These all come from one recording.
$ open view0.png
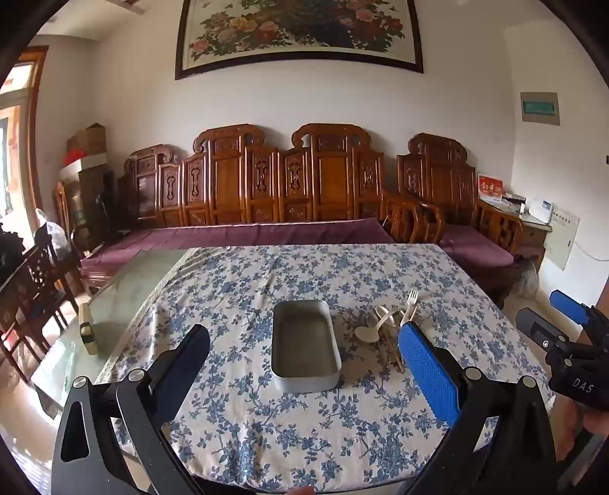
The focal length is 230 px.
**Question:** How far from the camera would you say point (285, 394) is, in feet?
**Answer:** About 1.2 feet.

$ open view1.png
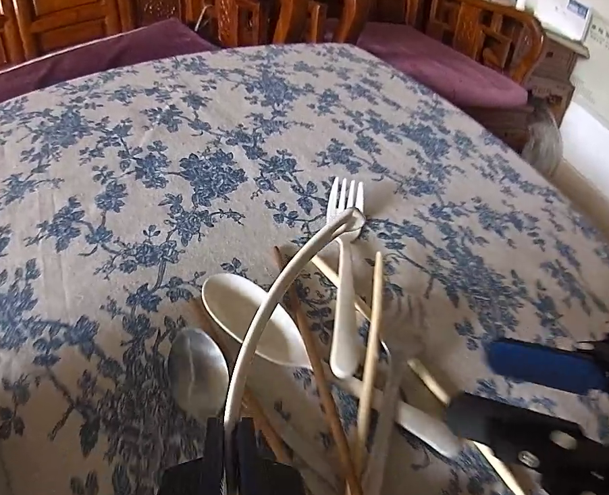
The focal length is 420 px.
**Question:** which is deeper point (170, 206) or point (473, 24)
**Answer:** Point (473, 24).

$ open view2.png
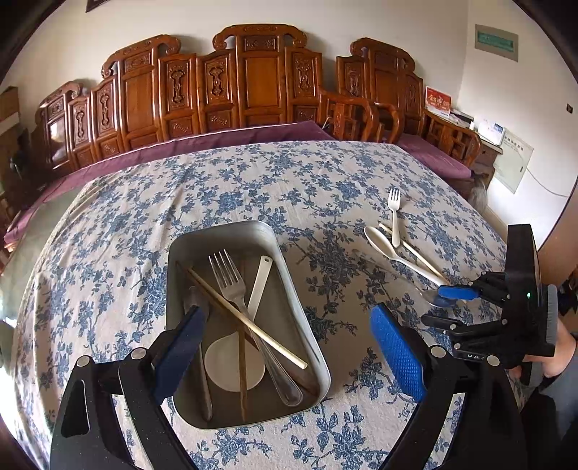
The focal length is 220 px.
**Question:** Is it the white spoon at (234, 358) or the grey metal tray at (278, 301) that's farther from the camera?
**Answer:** The grey metal tray.

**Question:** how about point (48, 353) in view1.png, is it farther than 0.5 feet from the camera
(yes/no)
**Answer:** Yes.

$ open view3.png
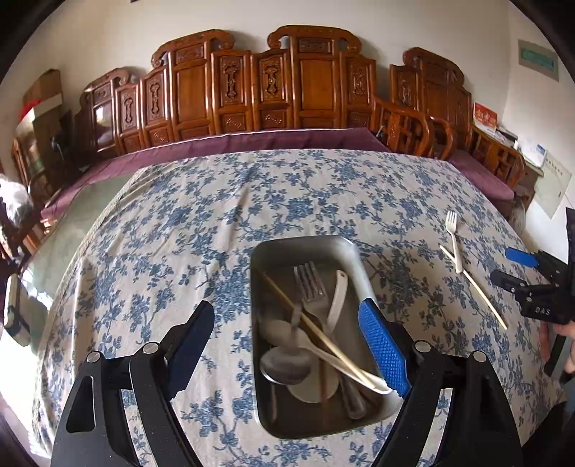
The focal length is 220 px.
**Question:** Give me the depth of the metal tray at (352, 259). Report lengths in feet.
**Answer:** About 0.8 feet.

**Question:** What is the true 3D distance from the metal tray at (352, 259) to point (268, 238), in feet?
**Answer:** About 0.5 feet.

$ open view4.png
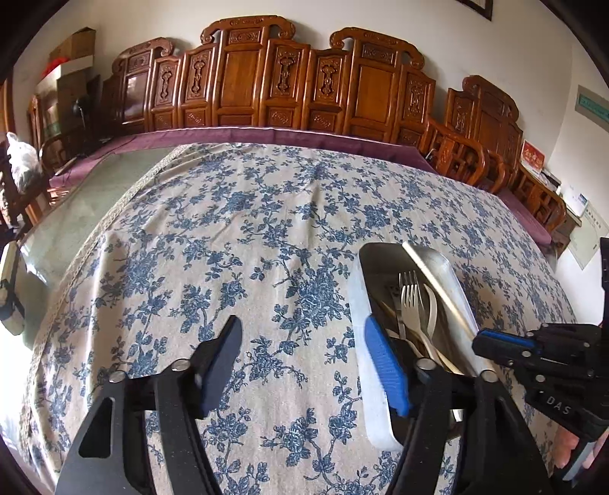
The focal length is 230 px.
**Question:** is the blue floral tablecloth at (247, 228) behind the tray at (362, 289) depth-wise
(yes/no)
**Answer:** Yes.

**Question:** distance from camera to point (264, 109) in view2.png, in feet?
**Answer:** About 3.5 feet.

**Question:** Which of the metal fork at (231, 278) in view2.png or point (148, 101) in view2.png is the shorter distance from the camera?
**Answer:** The metal fork at (231, 278) in view2.png.

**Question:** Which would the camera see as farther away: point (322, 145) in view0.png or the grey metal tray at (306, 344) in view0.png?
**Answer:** Point (322, 145) in view0.png.

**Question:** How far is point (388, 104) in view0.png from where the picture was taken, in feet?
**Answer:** About 4.3 feet.

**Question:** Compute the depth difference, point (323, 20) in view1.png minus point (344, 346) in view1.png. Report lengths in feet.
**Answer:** About 1.9 feet.

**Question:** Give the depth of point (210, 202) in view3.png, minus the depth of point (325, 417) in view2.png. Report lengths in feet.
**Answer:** 0.8 feet.

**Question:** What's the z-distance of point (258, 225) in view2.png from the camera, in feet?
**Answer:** About 0.9 feet.

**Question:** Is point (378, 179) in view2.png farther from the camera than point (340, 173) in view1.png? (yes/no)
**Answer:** Yes.

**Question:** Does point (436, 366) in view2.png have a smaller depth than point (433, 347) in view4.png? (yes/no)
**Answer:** Yes.

